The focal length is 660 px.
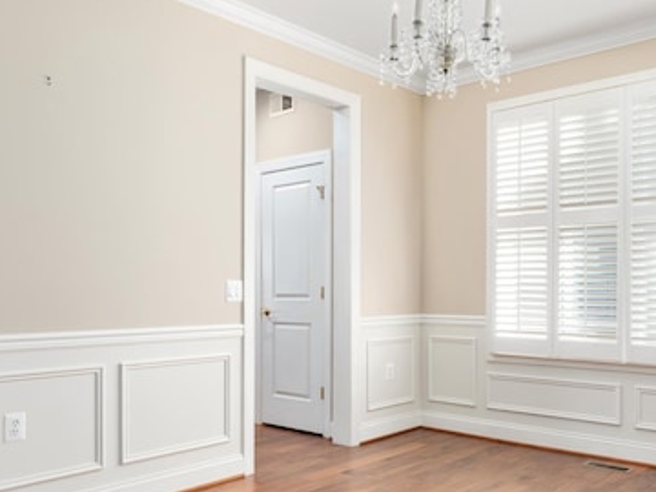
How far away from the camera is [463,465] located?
167 inches

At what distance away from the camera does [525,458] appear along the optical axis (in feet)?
14.5

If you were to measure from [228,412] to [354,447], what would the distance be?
1181 millimetres

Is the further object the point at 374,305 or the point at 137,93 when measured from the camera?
the point at 374,305

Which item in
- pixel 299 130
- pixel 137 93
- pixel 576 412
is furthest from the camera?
pixel 299 130

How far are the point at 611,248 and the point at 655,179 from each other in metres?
0.53

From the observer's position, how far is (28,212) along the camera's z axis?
3.30m

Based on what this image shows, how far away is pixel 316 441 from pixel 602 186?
2.82m

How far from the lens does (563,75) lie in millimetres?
4752

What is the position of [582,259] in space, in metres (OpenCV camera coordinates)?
(1.80, 0.10, 4.53)

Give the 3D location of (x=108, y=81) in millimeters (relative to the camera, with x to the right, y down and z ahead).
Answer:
(-1142, -857, 3647)

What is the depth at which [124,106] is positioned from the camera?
3704 mm

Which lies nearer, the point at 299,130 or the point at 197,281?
the point at 197,281

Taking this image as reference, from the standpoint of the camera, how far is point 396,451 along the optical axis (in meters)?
4.67

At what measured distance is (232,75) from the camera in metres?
4.22

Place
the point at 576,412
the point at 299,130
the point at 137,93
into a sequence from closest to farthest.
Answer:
the point at 137,93 < the point at 576,412 < the point at 299,130

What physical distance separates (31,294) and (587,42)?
3868mm

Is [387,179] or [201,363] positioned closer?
[201,363]

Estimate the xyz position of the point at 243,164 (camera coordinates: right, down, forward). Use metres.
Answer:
(-0.52, -0.50, 4.25)

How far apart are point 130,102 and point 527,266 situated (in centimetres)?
293

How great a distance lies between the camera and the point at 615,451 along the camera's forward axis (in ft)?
14.1

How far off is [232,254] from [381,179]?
1.59 m

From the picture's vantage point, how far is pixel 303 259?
539 cm
